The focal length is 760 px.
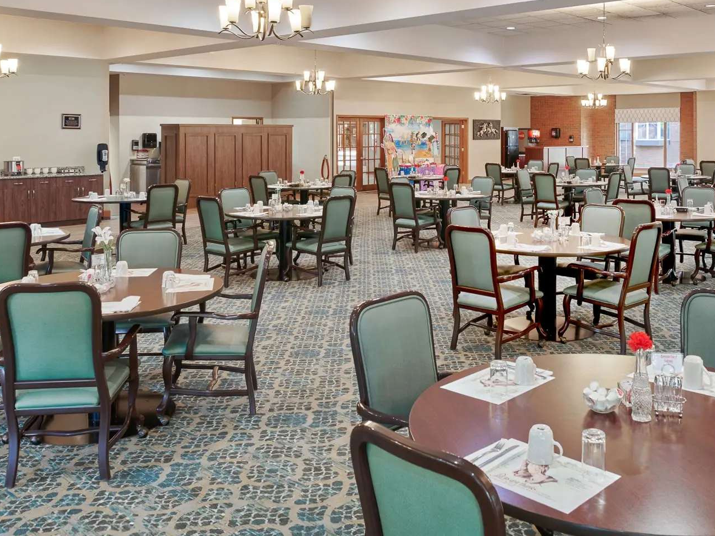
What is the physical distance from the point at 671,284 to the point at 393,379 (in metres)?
5.97

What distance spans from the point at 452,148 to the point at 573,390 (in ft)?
66.3

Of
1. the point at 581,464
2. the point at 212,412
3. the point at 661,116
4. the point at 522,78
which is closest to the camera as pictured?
the point at 581,464

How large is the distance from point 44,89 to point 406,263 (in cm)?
738

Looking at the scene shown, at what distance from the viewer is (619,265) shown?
22.5 feet

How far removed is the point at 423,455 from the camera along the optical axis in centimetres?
147

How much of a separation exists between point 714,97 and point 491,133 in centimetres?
651

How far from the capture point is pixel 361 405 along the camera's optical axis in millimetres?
2688

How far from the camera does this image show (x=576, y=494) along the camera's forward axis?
1762 mm

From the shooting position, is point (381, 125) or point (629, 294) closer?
point (629, 294)

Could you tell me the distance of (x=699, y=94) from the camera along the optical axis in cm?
2160

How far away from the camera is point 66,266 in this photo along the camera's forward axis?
670 centimetres

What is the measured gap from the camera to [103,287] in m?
4.22

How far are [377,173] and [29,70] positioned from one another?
630 cm

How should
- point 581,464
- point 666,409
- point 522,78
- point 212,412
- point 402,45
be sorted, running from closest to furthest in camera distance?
1. point 581,464
2. point 666,409
3. point 212,412
4. point 402,45
5. point 522,78

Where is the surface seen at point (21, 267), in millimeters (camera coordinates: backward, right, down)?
(-5793, -2438, -6)

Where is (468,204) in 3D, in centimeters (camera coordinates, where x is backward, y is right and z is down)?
(-1372, 202, -116)

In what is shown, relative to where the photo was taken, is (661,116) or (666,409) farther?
(661,116)

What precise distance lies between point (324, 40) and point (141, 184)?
7.70 m

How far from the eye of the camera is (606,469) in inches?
74.3

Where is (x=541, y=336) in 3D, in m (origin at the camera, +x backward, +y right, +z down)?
(-5.78, 1.42, 0.53)

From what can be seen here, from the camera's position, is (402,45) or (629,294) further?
(402,45)

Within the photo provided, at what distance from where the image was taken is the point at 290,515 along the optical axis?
3.17 metres
